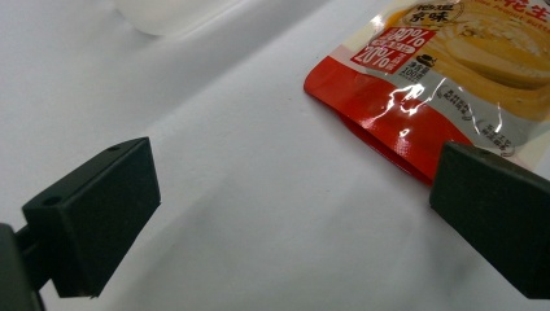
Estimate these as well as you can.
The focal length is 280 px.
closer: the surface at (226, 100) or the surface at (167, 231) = The surface at (167, 231).
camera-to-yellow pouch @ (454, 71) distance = 110 millimeters.
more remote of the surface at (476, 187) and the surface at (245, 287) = The surface at (245, 287).
